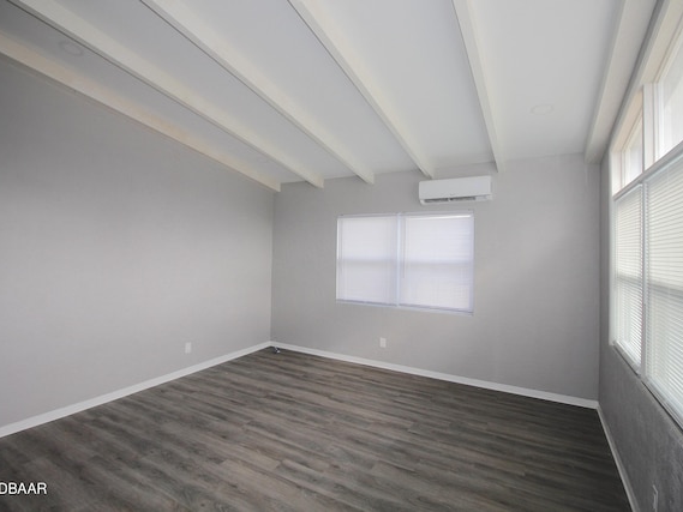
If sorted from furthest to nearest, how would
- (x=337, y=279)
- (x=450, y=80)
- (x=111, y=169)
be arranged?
(x=337, y=279), (x=111, y=169), (x=450, y=80)

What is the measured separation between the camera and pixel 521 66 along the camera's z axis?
2216 mm

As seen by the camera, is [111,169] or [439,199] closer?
[111,169]

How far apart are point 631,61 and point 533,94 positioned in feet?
2.12

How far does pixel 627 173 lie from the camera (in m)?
2.64

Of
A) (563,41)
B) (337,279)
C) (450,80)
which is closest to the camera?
(563,41)

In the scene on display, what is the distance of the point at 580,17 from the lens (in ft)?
5.91

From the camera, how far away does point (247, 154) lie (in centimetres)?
415

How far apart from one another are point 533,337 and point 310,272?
2.97 m

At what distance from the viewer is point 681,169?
1473 mm

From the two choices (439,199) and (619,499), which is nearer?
(619,499)

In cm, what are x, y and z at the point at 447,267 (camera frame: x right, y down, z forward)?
(129, 15, 408)

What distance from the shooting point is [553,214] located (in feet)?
11.6

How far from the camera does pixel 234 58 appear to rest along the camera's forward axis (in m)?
2.35

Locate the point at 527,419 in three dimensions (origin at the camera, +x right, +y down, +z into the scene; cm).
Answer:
(171, 150, 307)

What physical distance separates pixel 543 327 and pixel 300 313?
3163mm

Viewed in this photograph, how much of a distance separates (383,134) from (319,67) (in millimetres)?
1157

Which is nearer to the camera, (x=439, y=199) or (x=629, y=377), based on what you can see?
(x=629, y=377)

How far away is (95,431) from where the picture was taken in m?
2.64

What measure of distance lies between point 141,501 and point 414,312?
10.6 ft

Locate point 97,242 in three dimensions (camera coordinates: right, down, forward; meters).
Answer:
(-2.36, -0.13, 3.12)

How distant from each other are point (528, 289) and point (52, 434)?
181 inches

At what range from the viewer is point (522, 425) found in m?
2.95
